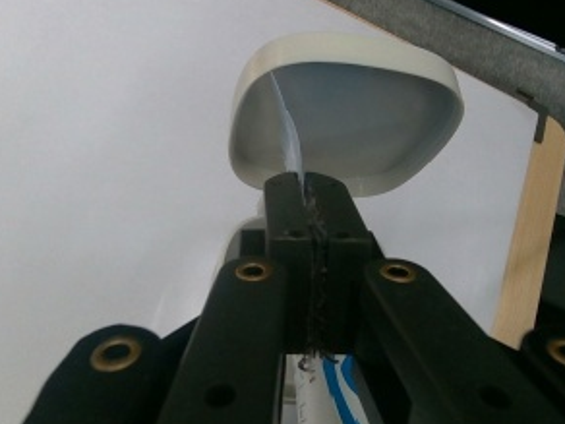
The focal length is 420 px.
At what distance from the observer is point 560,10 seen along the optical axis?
1.234m

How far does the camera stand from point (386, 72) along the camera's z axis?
12.5cm

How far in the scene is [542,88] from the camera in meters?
1.328

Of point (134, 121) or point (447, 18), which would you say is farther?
point (447, 18)

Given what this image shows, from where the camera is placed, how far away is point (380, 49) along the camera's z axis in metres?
0.117

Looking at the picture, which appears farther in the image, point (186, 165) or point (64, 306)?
point (186, 165)

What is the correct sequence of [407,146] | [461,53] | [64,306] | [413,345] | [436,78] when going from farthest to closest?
[461,53], [64,306], [407,146], [436,78], [413,345]

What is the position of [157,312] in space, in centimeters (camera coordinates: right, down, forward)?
(-7.5, 6.1, 25.1)

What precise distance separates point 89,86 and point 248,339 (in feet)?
0.967

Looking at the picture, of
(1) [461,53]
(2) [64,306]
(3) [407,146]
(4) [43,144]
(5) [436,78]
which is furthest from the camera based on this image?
(1) [461,53]

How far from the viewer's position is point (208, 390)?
0.172ft

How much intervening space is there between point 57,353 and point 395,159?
208mm

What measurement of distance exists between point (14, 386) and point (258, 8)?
329 mm

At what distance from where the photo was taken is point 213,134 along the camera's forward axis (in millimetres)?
306

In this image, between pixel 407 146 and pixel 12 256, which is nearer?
pixel 407 146

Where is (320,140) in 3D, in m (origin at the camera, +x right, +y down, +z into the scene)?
(0.014, -0.026, 0.153)

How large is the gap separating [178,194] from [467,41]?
1339mm

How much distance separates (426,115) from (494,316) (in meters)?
0.219

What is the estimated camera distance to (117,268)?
255 millimetres

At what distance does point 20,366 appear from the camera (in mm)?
224

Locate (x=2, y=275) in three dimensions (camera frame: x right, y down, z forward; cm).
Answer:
(-16.4, 3.7, 24.0)

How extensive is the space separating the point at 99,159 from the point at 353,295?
242 millimetres

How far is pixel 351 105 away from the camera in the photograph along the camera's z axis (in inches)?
5.47
